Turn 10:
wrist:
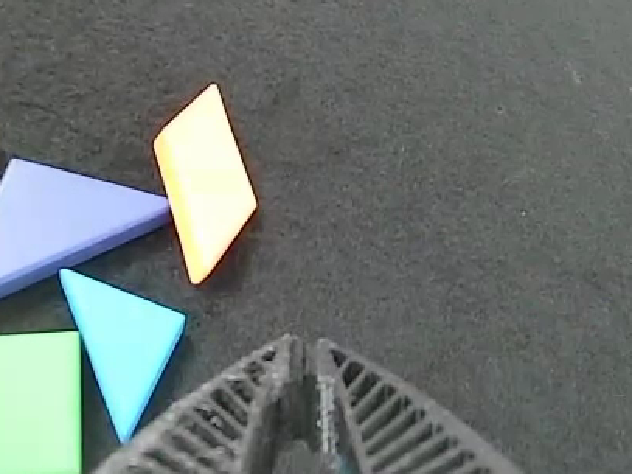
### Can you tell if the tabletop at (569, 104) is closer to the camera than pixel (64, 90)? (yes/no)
No

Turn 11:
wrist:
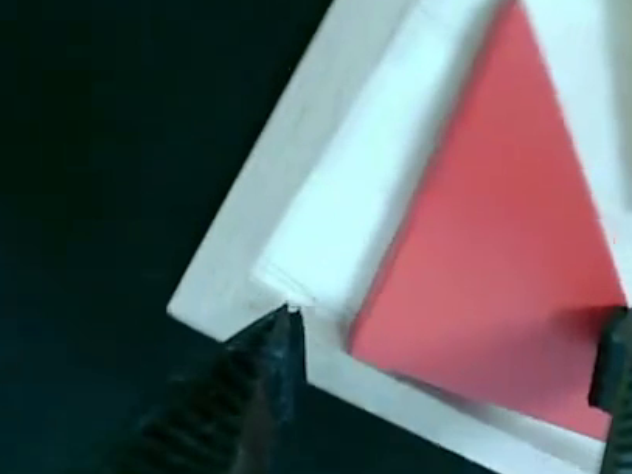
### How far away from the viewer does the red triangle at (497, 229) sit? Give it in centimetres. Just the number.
11.9

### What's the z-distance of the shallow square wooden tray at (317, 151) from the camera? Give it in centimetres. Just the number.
11.7

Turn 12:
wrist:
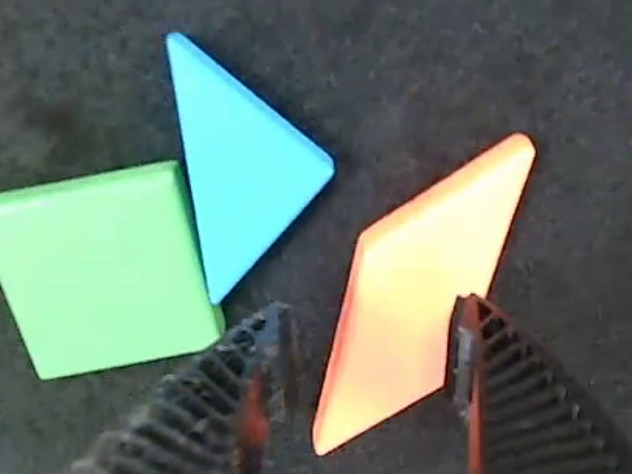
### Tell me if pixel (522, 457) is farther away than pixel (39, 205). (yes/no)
No

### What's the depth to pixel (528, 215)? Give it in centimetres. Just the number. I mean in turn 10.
24.0

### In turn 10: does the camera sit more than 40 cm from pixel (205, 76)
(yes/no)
No

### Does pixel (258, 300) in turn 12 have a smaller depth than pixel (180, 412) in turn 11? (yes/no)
No

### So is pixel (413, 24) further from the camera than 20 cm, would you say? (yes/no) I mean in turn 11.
No

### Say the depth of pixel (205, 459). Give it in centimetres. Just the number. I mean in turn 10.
9.6

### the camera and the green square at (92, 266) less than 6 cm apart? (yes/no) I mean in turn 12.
No

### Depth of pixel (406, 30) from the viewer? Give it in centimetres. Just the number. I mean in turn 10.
27.0

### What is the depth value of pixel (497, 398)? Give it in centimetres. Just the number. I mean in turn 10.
20.4

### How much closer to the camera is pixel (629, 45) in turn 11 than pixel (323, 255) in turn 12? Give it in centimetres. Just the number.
3.5

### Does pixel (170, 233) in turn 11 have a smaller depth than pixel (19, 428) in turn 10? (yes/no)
Yes

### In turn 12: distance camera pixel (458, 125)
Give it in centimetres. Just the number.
12.9

